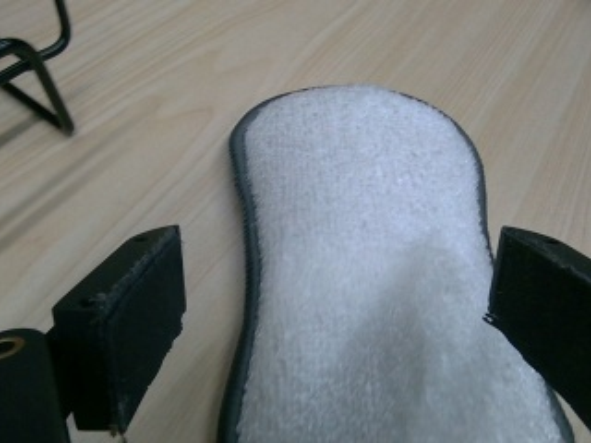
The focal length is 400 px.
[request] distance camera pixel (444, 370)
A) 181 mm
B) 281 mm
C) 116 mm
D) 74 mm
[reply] C
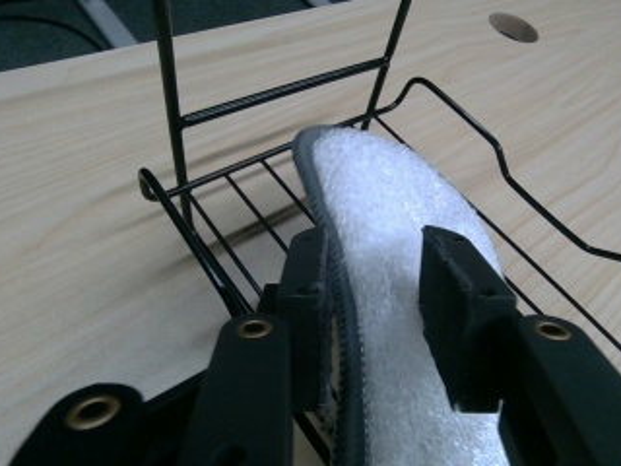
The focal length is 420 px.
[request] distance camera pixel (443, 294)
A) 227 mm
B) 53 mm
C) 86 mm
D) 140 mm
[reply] C
